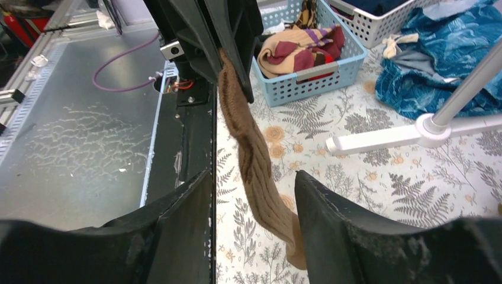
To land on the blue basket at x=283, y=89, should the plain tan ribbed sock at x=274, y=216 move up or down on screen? up
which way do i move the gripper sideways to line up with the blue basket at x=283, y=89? right
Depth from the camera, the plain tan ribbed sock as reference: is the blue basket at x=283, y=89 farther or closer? farther
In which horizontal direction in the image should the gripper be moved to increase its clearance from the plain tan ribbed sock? left
